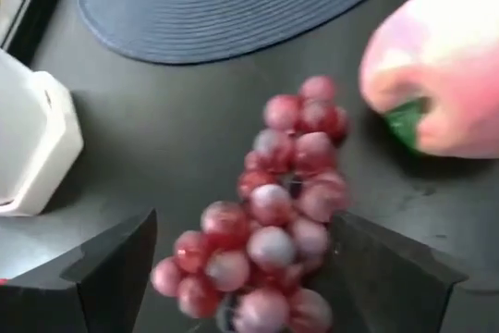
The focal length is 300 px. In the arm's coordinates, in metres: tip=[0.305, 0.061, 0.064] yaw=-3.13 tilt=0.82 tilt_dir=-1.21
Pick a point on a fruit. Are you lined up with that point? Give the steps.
Fruit: pixel (225, 221)
Going straight down, the gripper lands at: (254, 230)
Gap right in the image ≈ -0.011 m
Gap up in the image ≈ 0.003 m
Image right, in the arm's axes = (cos(yaw), sin(yaw)) = (cos(-3.13), sin(-3.13)) = (-1.000, -0.012)
Image up, in the arm's axes = (-sin(yaw), cos(yaw)) = (0.012, -1.000)
Move = gap right × image right + gap up × image up = -0.011 × (-1.000, -0.012) + 0.003 × (0.012, -1.000) = (0.011, -0.003) m
Goal = tip + move = (0.305, 0.061) + (0.011, -0.003) = (0.316, 0.058) m
Distance to move = √(0.011² + (-0.003)²) = 0.011 m
Lined up (within 0.02 m)? 0.011 < 0.02, so yes
